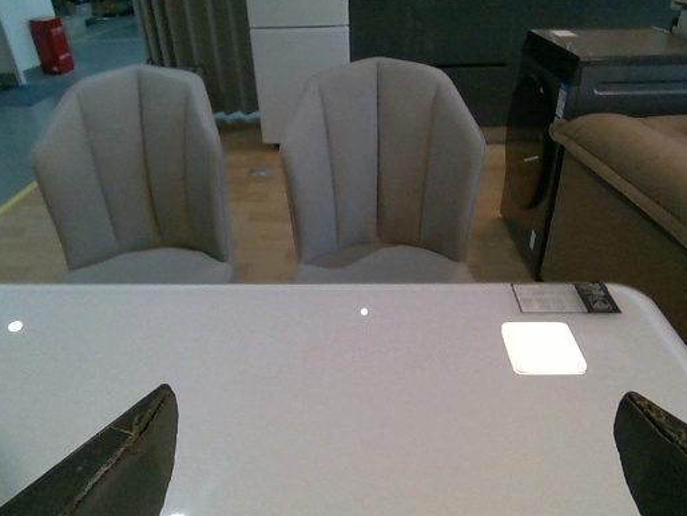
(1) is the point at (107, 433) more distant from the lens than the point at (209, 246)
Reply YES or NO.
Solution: NO.
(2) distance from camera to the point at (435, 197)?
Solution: 1236 millimeters.
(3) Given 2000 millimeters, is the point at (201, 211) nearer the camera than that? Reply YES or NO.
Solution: YES.
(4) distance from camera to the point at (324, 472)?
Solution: 501 millimeters.
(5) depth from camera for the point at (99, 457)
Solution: 76 millimeters.
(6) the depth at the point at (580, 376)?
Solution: 611 millimeters.
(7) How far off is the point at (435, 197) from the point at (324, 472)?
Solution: 844 millimeters.
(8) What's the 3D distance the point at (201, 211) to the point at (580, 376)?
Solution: 928 millimeters.
